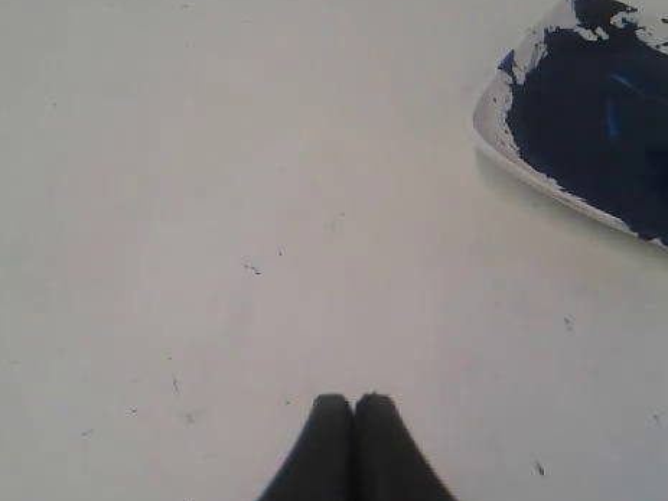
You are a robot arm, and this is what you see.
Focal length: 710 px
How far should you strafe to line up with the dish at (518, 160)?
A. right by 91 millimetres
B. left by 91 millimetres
A
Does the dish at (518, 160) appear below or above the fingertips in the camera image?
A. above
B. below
A
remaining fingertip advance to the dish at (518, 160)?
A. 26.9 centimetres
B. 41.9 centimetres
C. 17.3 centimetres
A
